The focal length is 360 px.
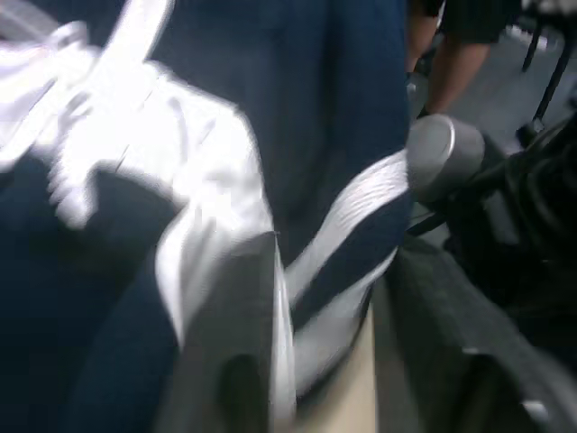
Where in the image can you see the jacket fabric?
(343,108)

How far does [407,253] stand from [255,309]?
0.121 ft

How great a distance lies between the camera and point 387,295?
0.264ft

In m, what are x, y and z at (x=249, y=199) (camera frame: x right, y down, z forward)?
(-0.012, -0.005, 0.107)

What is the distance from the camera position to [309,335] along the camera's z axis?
89 mm

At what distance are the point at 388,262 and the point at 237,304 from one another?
0.035m

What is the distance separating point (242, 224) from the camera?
10.1 centimetres

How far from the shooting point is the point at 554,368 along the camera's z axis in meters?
0.062

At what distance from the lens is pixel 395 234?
8.1 cm

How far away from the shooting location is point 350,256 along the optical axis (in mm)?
84

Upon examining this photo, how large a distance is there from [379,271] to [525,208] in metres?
0.241

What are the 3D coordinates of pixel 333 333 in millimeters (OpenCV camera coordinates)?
(11, 28, 87)

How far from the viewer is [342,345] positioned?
0.285ft

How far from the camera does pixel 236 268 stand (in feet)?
0.244
